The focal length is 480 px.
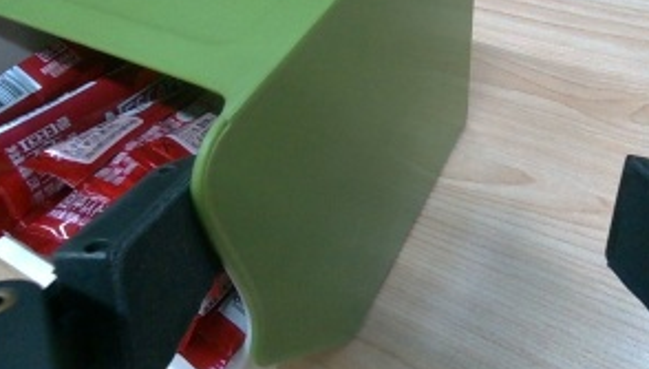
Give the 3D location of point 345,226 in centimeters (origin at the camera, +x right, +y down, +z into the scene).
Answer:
(0.6, 1.2, 13.8)

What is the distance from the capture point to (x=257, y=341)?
0.378ft

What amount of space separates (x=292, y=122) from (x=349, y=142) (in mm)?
29

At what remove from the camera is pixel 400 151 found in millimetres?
159

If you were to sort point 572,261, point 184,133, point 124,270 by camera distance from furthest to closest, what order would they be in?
point 572,261, point 184,133, point 124,270

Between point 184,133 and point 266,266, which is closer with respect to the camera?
point 266,266

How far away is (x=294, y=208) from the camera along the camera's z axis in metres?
0.108

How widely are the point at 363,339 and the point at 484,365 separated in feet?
0.148

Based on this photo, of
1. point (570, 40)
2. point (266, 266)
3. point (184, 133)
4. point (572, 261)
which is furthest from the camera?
point (570, 40)

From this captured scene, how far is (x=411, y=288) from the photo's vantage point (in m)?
0.192

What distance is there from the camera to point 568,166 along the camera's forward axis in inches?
8.22

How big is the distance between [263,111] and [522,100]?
189mm

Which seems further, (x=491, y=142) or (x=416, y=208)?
(x=491, y=142)

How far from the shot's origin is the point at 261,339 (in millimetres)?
116

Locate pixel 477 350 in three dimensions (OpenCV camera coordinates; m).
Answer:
(0.056, 0.060, 0.173)

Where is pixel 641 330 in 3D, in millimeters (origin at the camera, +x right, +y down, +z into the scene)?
(114, 53, 165)

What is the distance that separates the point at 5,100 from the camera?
0.497 feet

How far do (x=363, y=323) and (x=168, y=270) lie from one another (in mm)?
127

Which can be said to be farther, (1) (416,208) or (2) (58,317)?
(1) (416,208)

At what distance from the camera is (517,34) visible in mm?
265

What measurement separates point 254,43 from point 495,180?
15.5 centimetres

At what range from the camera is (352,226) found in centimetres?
14.2

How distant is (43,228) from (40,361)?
0.080 metres
